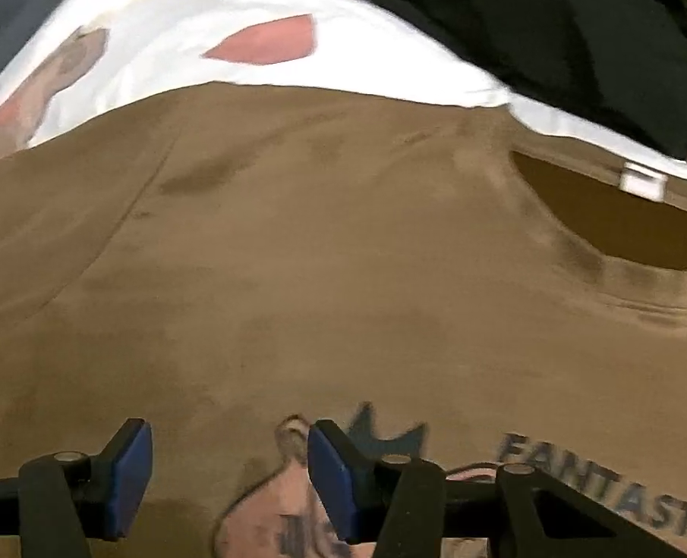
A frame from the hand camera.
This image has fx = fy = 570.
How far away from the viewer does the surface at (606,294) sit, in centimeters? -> 25.8 centimeters
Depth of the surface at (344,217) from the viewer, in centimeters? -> 30.4 centimeters
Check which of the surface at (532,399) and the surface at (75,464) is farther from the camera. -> the surface at (532,399)
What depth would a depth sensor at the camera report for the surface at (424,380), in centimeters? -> 24.6 centimeters
